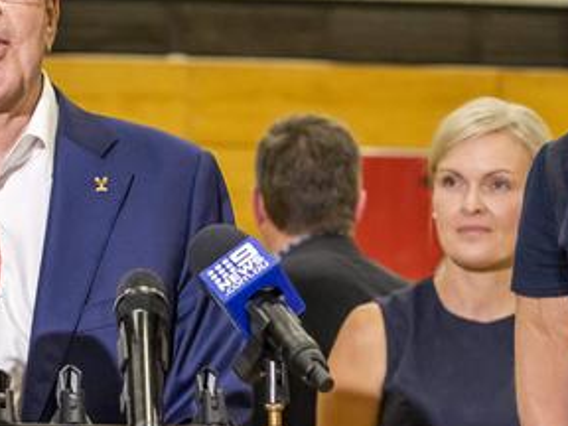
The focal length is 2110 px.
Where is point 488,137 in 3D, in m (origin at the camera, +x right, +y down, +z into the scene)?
(0.44, -0.17, 4.58)

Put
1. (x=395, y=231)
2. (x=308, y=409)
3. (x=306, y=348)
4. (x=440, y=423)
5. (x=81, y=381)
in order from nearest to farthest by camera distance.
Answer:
(x=306, y=348) → (x=81, y=381) → (x=440, y=423) → (x=308, y=409) → (x=395, y=231)

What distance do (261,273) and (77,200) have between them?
0.70 m

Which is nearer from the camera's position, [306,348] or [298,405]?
[306,348]

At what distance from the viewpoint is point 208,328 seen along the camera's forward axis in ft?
10.5

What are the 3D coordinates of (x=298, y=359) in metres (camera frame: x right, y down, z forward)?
(0.02, 0.18, 2.52)

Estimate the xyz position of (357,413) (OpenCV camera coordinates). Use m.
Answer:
(0.15, 0.42, 4.41)

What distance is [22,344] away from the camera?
324cm

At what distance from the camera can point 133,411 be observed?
2493 mm

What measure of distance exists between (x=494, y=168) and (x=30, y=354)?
5.43ft

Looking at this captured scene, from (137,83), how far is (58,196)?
23.8 feet

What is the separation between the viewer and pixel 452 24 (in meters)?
11.5

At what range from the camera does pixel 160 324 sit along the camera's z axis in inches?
102

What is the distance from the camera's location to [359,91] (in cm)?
1072

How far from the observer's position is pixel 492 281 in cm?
443

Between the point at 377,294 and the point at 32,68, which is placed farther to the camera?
the point at 377,294

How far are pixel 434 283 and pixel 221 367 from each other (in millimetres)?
1403

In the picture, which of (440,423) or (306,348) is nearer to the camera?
(306,348)

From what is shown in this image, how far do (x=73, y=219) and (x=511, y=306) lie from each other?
1.43 metres

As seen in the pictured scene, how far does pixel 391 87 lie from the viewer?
1072 cm

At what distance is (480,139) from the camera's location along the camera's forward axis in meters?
4.58

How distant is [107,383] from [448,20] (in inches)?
334

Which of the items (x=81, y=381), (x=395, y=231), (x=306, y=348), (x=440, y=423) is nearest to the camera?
(x=306, y=348)
